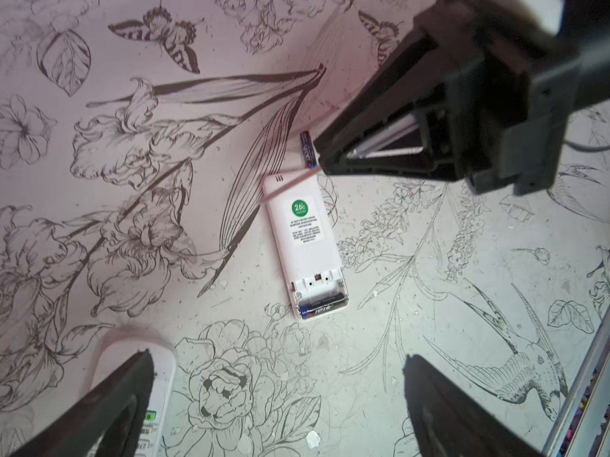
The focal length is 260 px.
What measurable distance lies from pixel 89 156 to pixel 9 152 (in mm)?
61

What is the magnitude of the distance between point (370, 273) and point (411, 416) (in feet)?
0.569

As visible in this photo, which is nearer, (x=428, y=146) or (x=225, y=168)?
(x=428, y=146)

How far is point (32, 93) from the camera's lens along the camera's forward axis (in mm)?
203

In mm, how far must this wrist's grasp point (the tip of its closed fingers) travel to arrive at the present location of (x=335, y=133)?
133

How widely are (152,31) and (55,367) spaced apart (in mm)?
302

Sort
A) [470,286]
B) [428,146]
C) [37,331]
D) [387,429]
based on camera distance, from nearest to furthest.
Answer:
[428,146] → [37,331] → [387,429] → [470,286]

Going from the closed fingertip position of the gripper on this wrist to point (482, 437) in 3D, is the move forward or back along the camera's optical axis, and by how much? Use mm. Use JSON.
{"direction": "back", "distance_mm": 29}

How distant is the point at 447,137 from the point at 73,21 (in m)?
0.348

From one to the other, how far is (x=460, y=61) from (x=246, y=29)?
25.7 centimetres

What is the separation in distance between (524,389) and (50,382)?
43.1 centimetres

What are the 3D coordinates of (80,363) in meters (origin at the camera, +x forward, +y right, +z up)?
(0.180, -0.172, -0.097)

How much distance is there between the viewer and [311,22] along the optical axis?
0.312 metres

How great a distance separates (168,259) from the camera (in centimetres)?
21.3

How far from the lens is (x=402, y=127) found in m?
0.151

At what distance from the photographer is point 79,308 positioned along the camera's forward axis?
0.611 feet

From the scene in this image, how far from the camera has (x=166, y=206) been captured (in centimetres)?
22.1

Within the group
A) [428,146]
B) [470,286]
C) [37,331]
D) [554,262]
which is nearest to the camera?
[428,146]

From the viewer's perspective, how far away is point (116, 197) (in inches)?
8.24

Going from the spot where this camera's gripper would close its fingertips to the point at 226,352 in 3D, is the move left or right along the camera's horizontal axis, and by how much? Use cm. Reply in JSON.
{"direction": "left", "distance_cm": 5.6}

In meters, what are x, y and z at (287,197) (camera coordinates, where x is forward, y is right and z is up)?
(0.246, -0.018, 0.028)

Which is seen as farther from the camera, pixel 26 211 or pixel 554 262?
pixel 554 262

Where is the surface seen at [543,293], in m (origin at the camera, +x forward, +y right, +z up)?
(0.329, 0.269, -0.068)

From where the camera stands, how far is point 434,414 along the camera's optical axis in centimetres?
8.4

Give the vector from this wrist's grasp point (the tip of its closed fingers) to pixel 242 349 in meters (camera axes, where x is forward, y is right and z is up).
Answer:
(0.124, -0.043, -0.048)

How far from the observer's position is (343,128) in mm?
164
